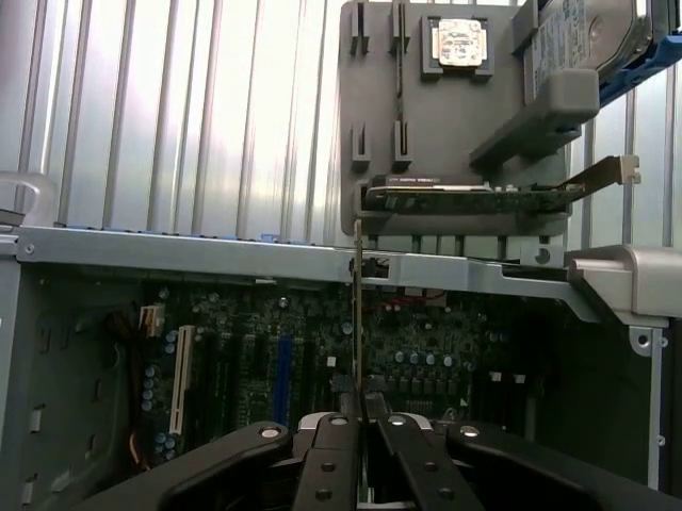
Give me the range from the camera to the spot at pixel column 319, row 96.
Roughly 0.384 m.
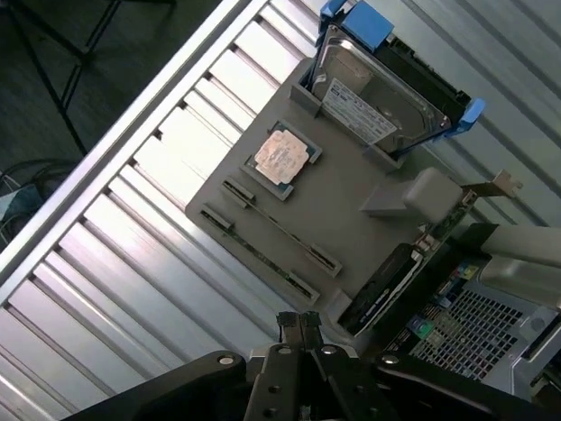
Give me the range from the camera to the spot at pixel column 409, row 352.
Roughly 0.322 m.
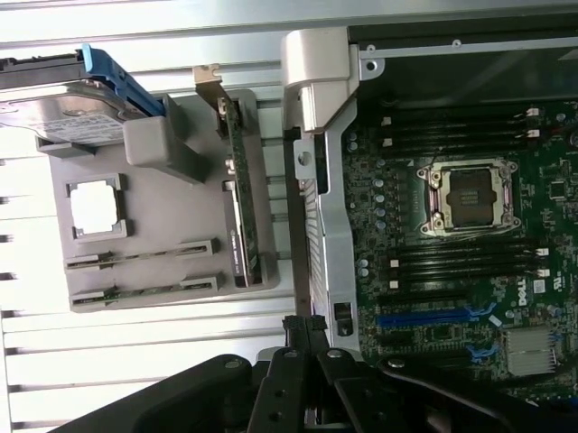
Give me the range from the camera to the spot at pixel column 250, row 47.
Roughly 0.372 m.
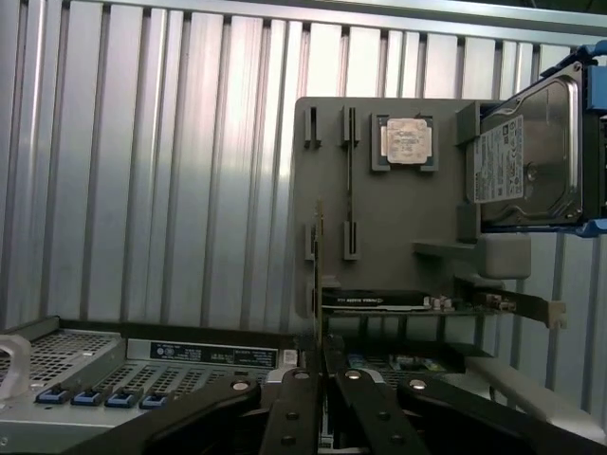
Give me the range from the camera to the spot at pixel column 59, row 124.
Roughly 0.363 m.
